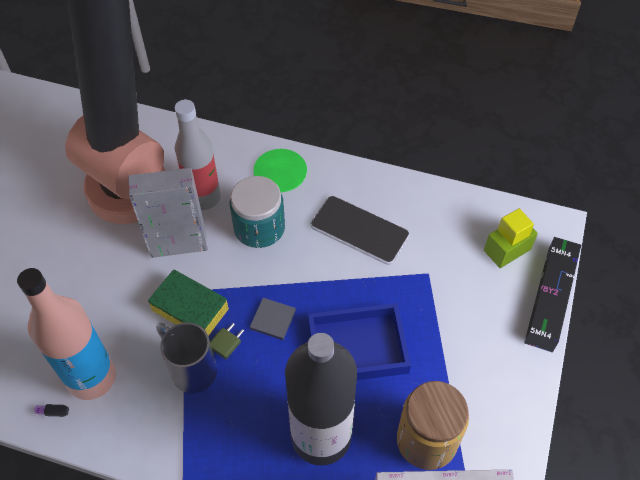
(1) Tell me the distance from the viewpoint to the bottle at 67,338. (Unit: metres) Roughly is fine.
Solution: The distance from the camera to the bottle at 67,338 comes out to 1.0 meters.
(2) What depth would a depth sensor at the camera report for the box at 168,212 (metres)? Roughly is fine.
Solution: Relative to the camera, the box at 168,212 sits at a depth of 1.2 meters.
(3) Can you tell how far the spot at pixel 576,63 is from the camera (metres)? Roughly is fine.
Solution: From the lens, the spot at pixel 576,63 is about 2.4 meters away.
